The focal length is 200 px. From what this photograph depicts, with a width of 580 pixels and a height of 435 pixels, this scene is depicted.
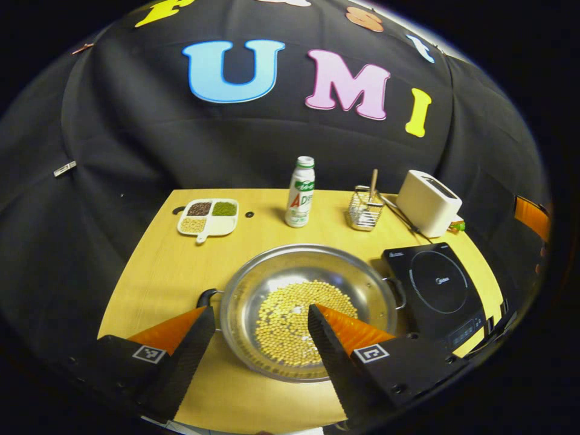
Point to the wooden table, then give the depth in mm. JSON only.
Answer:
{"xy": [158, 272], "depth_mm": 326}

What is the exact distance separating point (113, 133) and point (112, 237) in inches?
18.74

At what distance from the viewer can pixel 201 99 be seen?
1.509 feet

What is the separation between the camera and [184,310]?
0.891 feet

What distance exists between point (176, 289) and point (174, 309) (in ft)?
0.170

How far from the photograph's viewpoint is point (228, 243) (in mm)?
436

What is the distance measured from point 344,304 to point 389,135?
75.9 cm

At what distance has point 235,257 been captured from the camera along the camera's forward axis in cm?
40.4

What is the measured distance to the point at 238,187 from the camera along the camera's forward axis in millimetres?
713

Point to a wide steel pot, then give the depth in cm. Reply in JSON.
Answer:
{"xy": [297, 272], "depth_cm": 37.1}

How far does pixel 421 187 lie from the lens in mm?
529

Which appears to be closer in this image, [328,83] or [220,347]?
[220,347]

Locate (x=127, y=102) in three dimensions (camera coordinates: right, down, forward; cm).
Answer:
(-50.3, -44.3, 34.5)

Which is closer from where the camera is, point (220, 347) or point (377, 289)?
point (220, 347)

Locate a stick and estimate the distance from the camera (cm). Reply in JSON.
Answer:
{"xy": [374, 181], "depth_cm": 55.1}

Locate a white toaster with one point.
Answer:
[427, 202]

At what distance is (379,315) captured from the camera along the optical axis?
10.95 inches

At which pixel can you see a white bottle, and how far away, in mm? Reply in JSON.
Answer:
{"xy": [300, 193], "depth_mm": 452}

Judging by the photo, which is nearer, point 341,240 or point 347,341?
point 347,341

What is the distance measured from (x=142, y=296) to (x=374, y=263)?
0.519 m

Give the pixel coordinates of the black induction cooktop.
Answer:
(439, 287)

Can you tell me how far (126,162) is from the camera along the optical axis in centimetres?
48.0

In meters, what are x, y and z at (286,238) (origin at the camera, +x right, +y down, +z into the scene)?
(-0.009, 0.060, 0.476)
